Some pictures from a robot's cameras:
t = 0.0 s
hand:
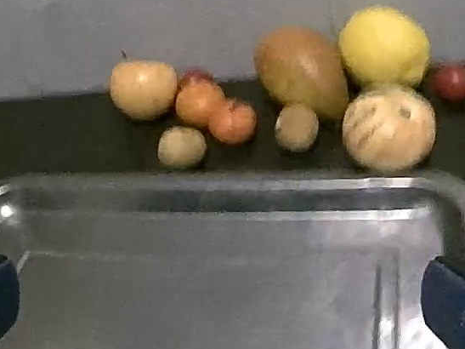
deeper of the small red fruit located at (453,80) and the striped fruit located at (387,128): small red fruit
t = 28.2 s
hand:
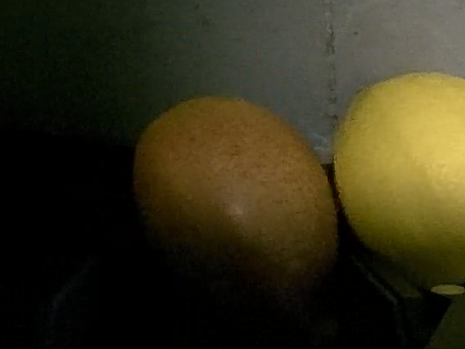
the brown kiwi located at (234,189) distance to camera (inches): 6.0
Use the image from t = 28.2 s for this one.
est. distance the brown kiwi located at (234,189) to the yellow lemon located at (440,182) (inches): 2.0
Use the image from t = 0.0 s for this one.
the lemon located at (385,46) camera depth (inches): 15.0
